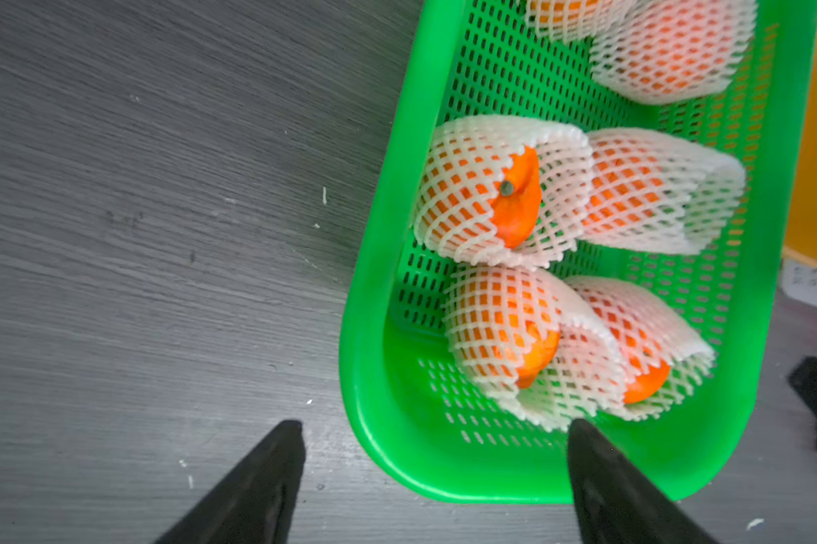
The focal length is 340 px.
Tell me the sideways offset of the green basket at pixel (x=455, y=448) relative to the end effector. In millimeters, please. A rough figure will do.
right: 12 mm

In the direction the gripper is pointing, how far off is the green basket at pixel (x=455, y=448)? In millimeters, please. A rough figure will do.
29 mm

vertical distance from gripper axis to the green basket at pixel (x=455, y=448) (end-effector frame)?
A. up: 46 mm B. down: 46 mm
B

